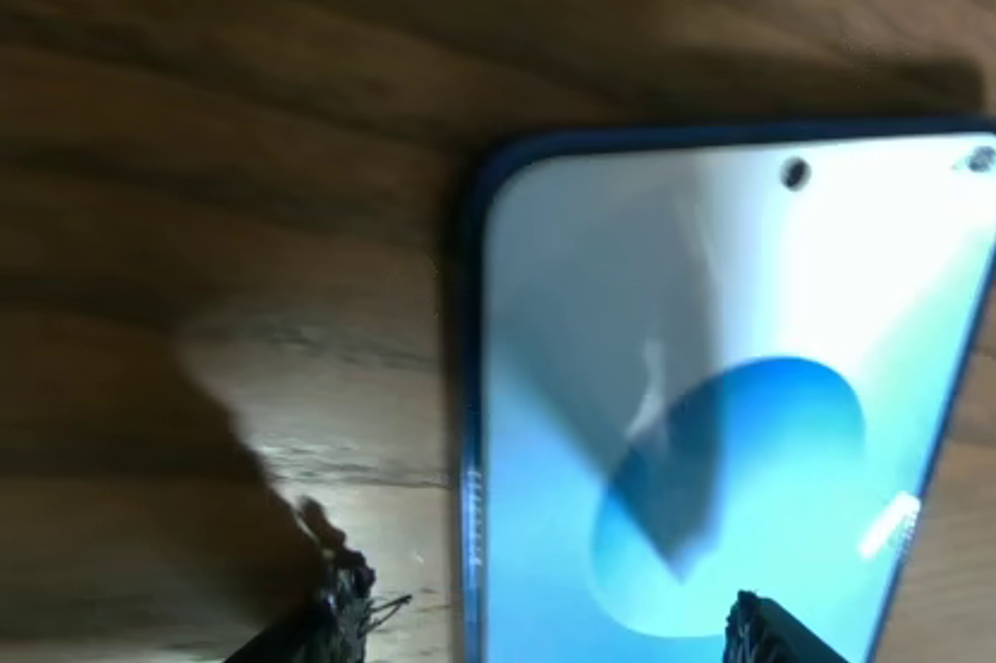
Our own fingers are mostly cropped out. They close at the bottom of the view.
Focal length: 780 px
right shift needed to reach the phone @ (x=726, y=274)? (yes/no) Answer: Yes
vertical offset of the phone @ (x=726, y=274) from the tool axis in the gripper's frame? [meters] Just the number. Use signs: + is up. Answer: 0.043
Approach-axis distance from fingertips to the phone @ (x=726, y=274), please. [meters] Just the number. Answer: 0.013
